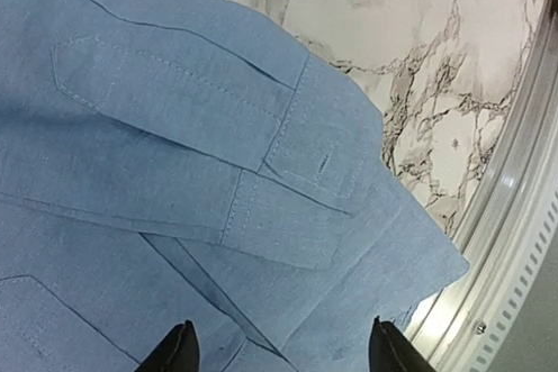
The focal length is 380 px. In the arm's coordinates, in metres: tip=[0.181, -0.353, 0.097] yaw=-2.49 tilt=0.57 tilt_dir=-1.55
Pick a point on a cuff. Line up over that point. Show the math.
Cuff: pixel (296, 206)
Where the gripper would land: (223, 265)
Gap right in the picture ≈ 0.037 m
Gap up in the picture ≈ 0.026 m
Picture right, in the arm's axes = (cos(yaw), sin(yaw)) = (cos(-2.49), sin(-2.49)) = (-0.795, -0.606)
Picture up, in the arm's axes = (-sin(yaw), cos(yaw)) = (0.606, -0.795)
Move = gap right × picture right + gap up × picture up = 0.037 × (-0.795, -0.606) + 0.026 × (0.606, -0.795) = (-0.014, -0.043) m
New position = tip + move = (0.181, -0.353) + (-0.014, -0.043) = (0.167, -0.396) m
Distance to move = √((-0.014)² + (-0.043)²) = 0.045 m
Lined up before moving (within 0.02 m)? 0.045 ≥ 0.02, so no
